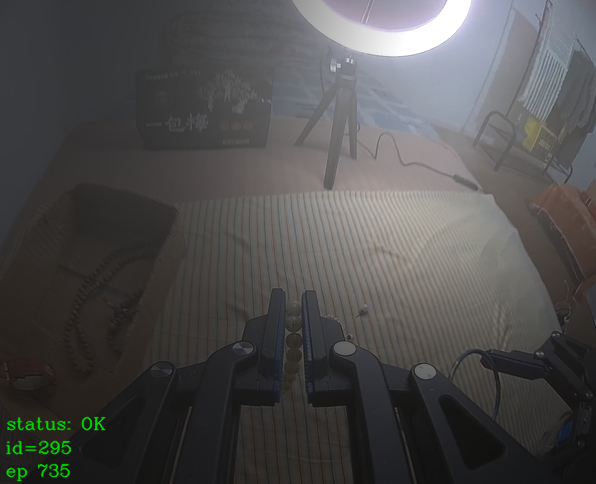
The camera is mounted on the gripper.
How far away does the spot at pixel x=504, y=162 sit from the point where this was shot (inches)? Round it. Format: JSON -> {"estimate_in": 60}
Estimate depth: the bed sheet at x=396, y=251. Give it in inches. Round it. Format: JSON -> {"estimate_in": 13}
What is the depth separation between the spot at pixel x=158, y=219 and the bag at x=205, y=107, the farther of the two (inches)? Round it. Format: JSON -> {"estimate_in": 5}
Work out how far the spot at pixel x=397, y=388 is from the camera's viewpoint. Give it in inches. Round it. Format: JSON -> {"estimate_in": 3}
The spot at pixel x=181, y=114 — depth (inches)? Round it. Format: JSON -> {"estimate_in": 14}
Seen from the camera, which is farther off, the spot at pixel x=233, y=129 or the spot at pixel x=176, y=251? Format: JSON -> {"estimate": "spot at pixel x=233, y=129"}
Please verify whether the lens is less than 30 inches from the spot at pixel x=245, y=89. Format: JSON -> {"estimate": true}
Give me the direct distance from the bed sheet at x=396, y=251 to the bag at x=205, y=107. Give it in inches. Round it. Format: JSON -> {"estimate_in": 14}
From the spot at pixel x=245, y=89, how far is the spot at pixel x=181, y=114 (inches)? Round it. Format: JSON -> {"estimate_in": 4}
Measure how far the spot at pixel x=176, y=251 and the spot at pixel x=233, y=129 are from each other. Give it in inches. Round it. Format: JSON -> {"estimate_in": 10}
